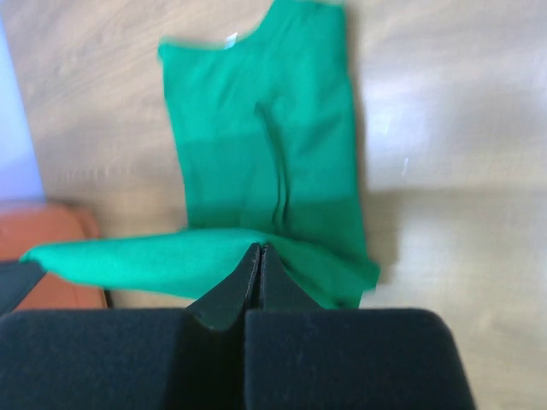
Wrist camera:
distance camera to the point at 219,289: 94 millimeters
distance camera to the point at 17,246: 451 millimeters
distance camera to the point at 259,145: 316 millimeters
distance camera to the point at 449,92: 224 millimeters
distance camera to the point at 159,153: 414 millimeters
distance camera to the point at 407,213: 258 millimeters
